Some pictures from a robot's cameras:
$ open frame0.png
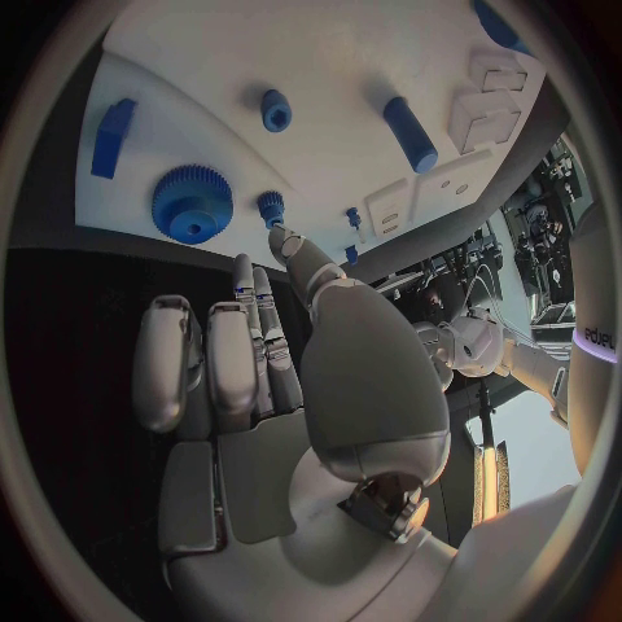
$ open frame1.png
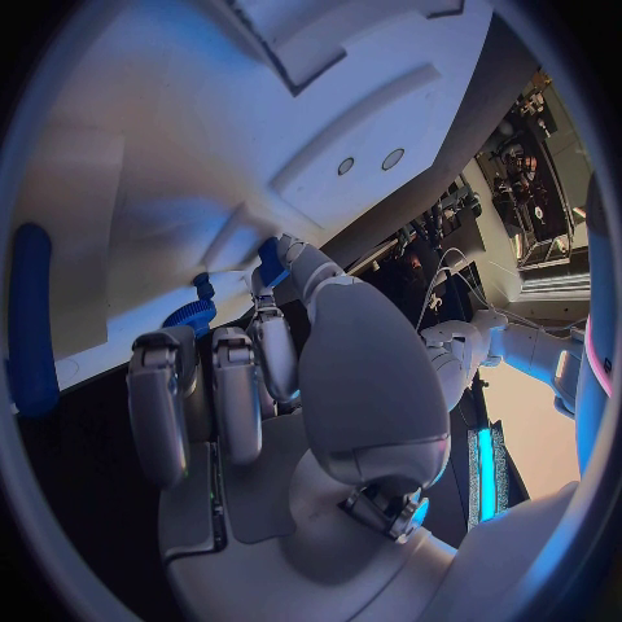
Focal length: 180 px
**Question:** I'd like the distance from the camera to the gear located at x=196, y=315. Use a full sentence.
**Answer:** The gear located at x=196, y=315 lies at roughly 15.3cm from the camera.

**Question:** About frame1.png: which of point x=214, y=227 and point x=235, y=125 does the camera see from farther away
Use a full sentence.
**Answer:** Of the pair point x=214, y=227 and point x=235, y=125, the one farther out is point x=214, y=227.

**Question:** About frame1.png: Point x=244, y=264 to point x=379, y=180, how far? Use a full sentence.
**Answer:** The vector from point x=244, y=264 to point x=379, y=180 has a length of 13.4cm.

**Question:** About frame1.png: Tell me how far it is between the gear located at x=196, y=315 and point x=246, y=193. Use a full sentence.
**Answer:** A straight line from the gear located at x=196, y=315 to point x=246, y=193 would be 11.7cm long.

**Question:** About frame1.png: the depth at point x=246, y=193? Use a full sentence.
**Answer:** By my estimate, point x=246, y=193 is 8.3cm from the camera.

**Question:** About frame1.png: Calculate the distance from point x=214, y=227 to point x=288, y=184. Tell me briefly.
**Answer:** The straight-line distance between point x=214, y=227 and point x=288, y=184 is 4.7cm.

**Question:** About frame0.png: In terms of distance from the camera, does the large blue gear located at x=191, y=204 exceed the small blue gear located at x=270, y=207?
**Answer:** No.

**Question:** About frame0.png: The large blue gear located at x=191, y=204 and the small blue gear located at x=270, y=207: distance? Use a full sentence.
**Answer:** The large blue gear located at x=191, y=204 and the small blue gear located at x=270, y=207 are 6.3cm apart.

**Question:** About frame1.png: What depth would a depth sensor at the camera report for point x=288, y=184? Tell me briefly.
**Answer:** Point x=288, y=184 has a depth from the camera of 8.7cm.

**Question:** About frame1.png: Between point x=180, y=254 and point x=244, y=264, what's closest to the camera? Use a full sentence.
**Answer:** Of point x=244, y=264 and point x=180, y=254, the one nearer the lens is point x=180, y=254.

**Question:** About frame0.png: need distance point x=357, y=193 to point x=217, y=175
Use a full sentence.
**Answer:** In the real scene, point x=357, y=193 and point x=217, y=175 are separated by 13.6cm, point to point.

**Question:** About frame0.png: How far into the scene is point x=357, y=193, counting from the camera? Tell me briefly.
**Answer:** The depth of point x=357, y=193 is 16.5cm.

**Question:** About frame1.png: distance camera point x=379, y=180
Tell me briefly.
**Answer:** Point x=379, y=180 is at a depth of 13.5cm.

